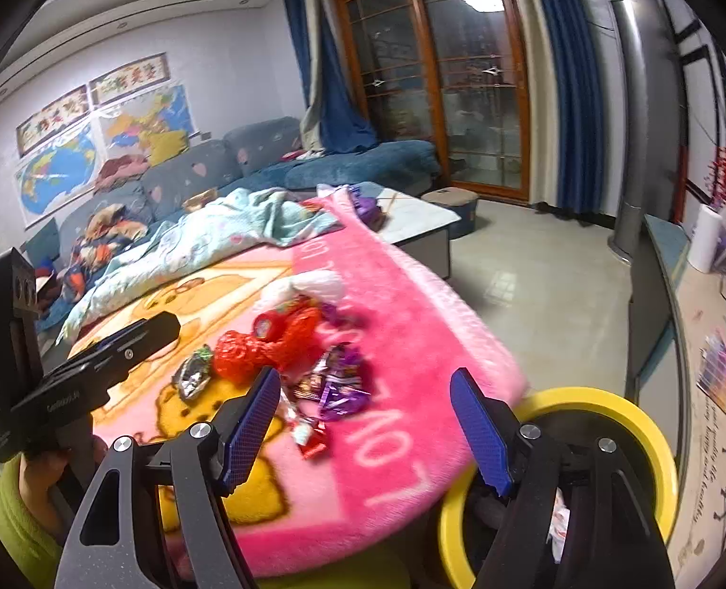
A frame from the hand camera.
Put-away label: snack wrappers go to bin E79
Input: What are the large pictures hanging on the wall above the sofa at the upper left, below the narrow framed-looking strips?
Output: Maps
Input: Distance from camera: which is greater, the spot at (355,49) or the pink blanket at pixel (406,348)?
Output: the spot at (355,49)
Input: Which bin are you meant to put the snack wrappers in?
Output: Bin E79
Input: Depth to the spot at (445,252), please. Round it.
Output: 101cm
Input: Depth reading at the spot at (442,537)? Round it.
Output: 18cm
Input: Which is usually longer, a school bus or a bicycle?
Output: A school bus is usually much longer than a bicycle.
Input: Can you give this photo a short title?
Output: Living room with a cluttered table
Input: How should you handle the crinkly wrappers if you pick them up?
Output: Grip gently, one at a time
Input: I'd like the distance from the camera to the spot at (279,93). Round it.
Output: 280cm
